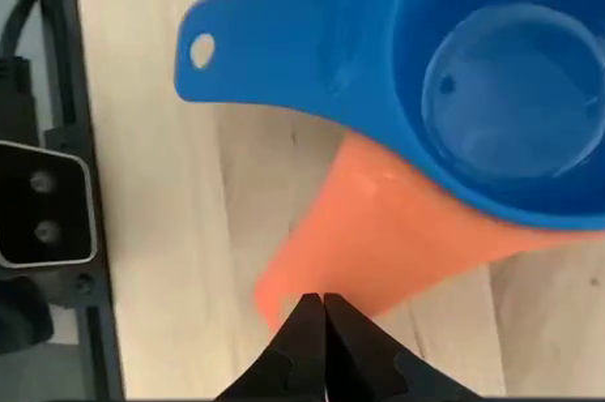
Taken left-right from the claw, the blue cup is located 6.7 cm to the right.
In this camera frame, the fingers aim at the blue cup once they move up.
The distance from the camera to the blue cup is 13.0 cm.
